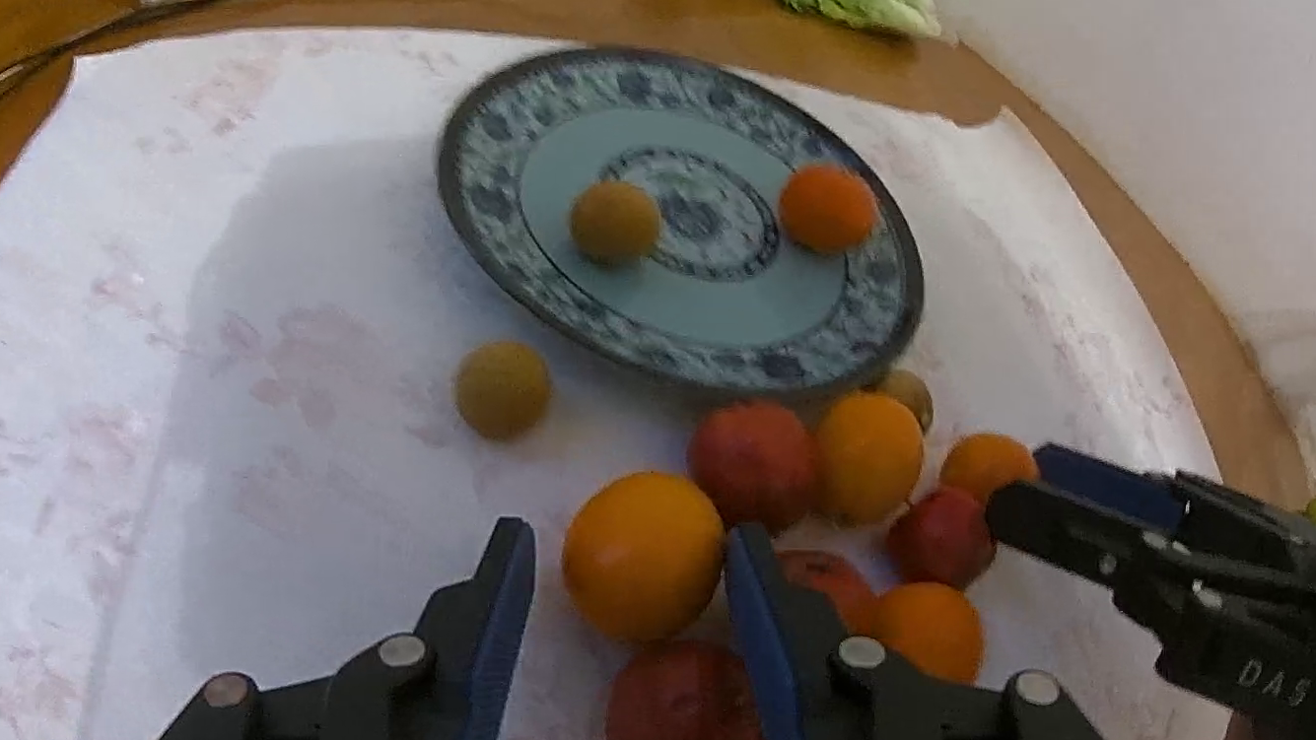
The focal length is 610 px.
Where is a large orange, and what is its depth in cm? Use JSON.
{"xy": [643, 554], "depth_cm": 10.8}
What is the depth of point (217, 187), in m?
0.167
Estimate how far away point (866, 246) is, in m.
0.216
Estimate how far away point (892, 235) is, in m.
0.215
